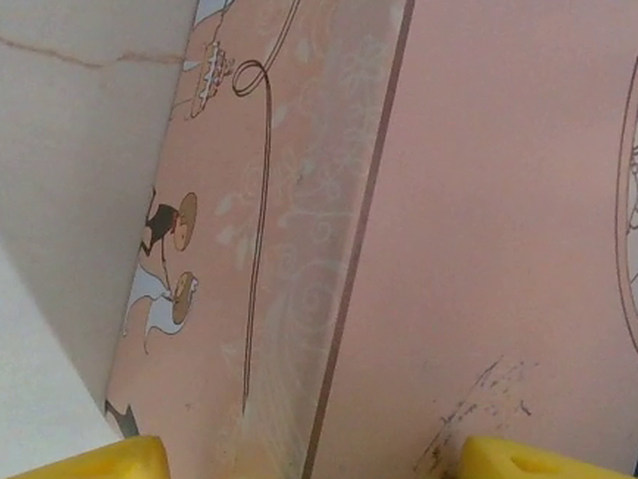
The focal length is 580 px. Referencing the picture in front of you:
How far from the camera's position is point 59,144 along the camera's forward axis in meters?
0.132

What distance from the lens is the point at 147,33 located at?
14.2cm

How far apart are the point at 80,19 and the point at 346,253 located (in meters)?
0.094

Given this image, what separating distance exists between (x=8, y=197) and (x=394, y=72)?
92 millimetres

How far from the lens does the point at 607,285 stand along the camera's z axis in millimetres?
123

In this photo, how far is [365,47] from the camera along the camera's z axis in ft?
0.279

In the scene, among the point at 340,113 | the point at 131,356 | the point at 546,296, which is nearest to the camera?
the point at 340,113

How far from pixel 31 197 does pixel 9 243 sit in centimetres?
1.1

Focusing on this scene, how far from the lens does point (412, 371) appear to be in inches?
3.62

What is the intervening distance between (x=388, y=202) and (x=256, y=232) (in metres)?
0.025

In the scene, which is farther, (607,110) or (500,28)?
(607,110)

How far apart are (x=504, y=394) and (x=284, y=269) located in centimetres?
4.9

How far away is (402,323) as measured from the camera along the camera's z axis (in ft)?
0.294

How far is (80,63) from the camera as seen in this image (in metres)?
0.133

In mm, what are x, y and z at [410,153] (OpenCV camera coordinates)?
(14, -13, 87)

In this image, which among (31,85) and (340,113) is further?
(31,85)

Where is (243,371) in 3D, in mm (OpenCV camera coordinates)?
(-12, 21, 94)

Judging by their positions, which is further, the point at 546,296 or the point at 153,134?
the point at 153,134

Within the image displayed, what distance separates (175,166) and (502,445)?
0.093m

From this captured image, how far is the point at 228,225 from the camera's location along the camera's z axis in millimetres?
109

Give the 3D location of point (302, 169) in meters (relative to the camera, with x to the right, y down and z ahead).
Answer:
(-0.003, -0.011, 0.091)

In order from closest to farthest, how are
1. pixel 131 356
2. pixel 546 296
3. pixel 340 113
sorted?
1. pixel 340 113
2. pixel 546 296
3. pixel 131 356

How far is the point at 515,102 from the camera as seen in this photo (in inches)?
3.94
